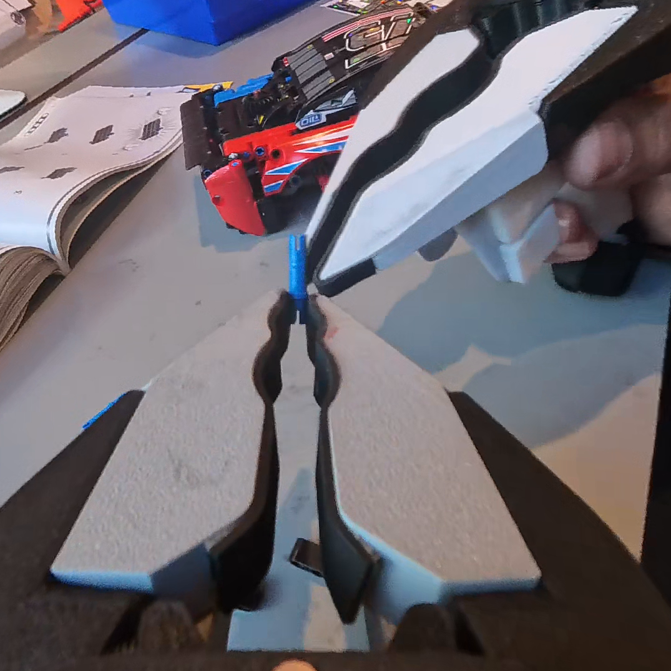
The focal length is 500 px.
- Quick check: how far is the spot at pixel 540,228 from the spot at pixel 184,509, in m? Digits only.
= 0.134
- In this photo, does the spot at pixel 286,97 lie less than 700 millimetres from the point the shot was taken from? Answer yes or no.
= yes
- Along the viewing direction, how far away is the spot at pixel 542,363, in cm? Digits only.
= 21.3
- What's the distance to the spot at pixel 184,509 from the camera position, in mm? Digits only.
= 71
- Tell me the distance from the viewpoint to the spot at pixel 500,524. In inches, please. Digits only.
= 2.8
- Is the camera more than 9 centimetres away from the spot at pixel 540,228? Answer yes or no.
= yes
